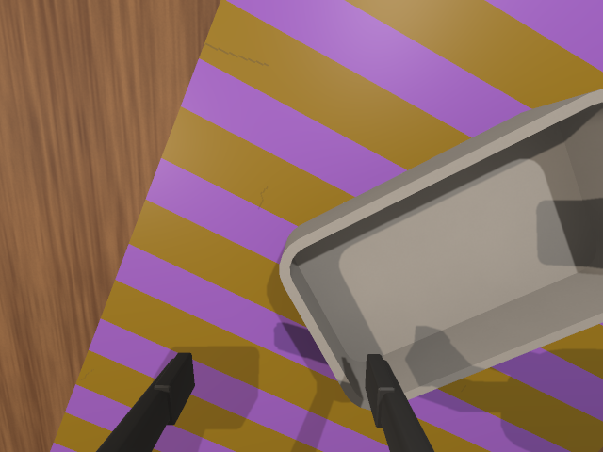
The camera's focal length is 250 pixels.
shift to point the gripper at the tray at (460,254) ... 8.2 centimeters right; 3.5 centimeters up
left or right from the jaws to the point at (451,38) ... right
Tool tip up/down in camera frame to the point at (451,38) ... up
the point at (30,136) side relative to gripper (left/right) ... left
planar gripper move to the point at (89,258) ... 10.0 centimeters left; 3.0 centimeters up
fingertip approach offset of the tray ... 3.3 centimeters
forward reach from the gripper tips to the point at (30,136) ... 3.9 centimeters
the point at (451,38) offset from fingertips along pointing direction ... 3.6 centimeters
